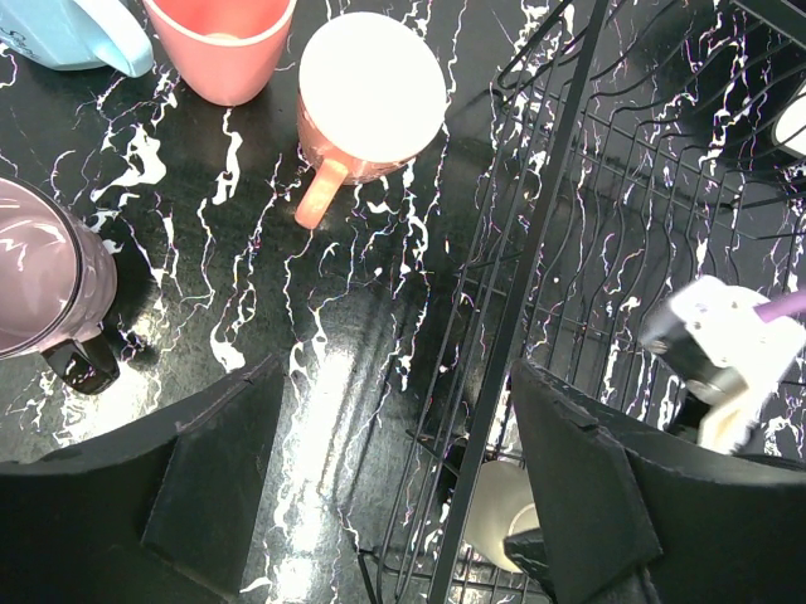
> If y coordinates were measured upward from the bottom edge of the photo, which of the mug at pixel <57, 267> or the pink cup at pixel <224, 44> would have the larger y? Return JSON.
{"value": "the pink cup"}
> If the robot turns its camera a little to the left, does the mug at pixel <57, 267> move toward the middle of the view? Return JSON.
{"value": "yes"}
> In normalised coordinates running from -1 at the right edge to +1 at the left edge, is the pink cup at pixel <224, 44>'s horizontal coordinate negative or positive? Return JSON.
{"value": "positive"}
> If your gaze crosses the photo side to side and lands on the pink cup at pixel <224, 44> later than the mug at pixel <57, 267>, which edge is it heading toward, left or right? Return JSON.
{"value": "right"}
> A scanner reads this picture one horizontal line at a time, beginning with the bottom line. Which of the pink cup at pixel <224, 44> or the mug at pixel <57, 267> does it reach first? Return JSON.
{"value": "the mug"}
